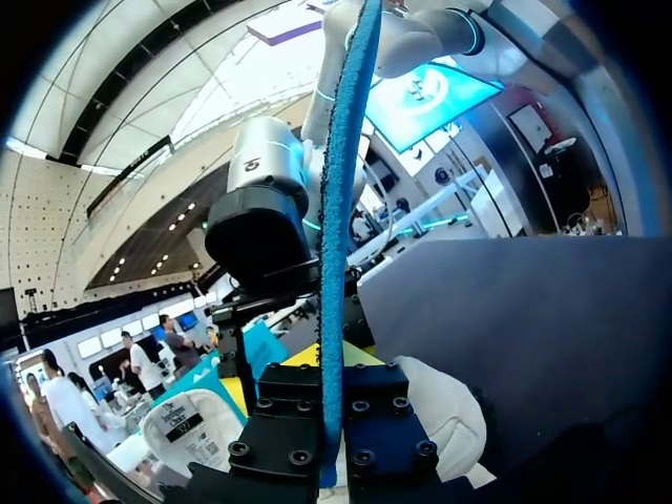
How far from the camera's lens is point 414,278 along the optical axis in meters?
0.579

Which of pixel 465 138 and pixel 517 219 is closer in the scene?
pixel 517 219

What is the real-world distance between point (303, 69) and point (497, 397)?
6.673 metres

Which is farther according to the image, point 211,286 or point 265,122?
point 211,286

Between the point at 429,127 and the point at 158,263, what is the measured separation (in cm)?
850.2

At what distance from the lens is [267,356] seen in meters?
0.557

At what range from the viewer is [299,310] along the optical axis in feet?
6.630

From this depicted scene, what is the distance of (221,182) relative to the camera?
5655mm

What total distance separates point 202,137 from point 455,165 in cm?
602.8

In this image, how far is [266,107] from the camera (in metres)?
4.833

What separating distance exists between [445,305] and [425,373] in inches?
11.50

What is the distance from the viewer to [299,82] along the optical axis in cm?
458.3

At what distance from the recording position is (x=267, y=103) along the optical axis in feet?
15.606

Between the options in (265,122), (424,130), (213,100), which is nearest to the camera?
(265,122)

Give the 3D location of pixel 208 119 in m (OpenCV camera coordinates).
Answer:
(-3.476, -3.825, 4.539)

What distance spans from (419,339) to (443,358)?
7.8cm

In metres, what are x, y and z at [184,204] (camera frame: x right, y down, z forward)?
(-4.531, -1.607, 5.480)

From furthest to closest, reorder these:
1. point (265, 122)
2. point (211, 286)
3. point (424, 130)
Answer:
point (211, 286) → point (424, 130) → point (265, 122)

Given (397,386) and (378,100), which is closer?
(397,386)

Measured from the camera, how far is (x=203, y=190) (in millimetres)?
5510

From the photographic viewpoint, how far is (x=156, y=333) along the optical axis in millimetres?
4550

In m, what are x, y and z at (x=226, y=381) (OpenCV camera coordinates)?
(-0.084, 0.097, 0.138)

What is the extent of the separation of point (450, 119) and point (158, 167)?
21.399ft
